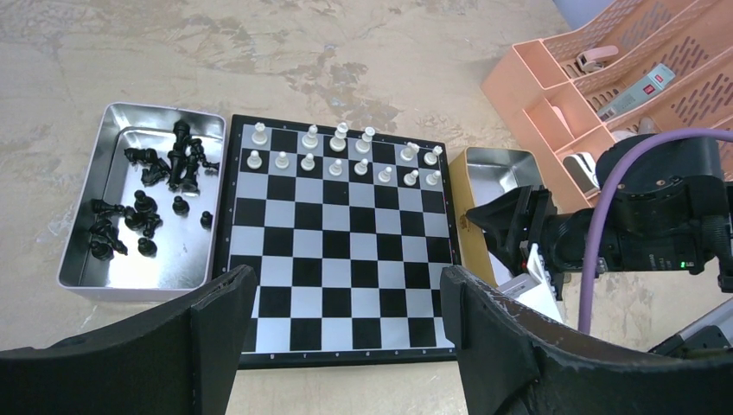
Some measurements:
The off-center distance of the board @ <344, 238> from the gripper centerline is 2.3 cm to the left.
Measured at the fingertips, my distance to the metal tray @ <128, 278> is 31.0 cm.
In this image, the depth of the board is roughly 42.0 cm.
